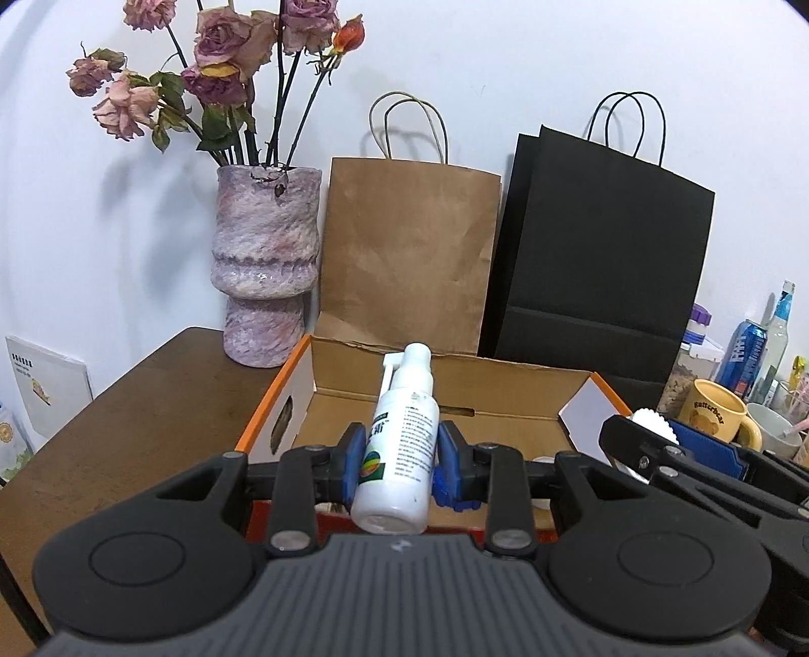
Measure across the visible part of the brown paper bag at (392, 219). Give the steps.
Physical span ≈ 20.4 cm
Edges: (327, 212), (494, 232)
Apparent span = √((494 − 327)² + (232 − 212)²) = 168 px
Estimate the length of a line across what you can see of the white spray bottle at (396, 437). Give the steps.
Physical span ≈ 2.6 cm
Edges: (368, 435), (435, 442)
Apparent span = √((435 − 368)² + (442 − 435)²) = 67 px
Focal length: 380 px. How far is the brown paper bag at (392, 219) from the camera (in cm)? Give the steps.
Depth = focal length × physical span ÷ apparent span = 380 × 20.4 ÷ 168 = 46.1 cm
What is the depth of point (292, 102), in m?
0.424
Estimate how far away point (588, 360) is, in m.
0.414
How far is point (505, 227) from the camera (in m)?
0.424
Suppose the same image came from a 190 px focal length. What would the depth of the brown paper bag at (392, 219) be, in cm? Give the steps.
Depth = focal length × physical span ÷ apparent span = 190 × 20.4 ÷ 168 = 23.1 cm
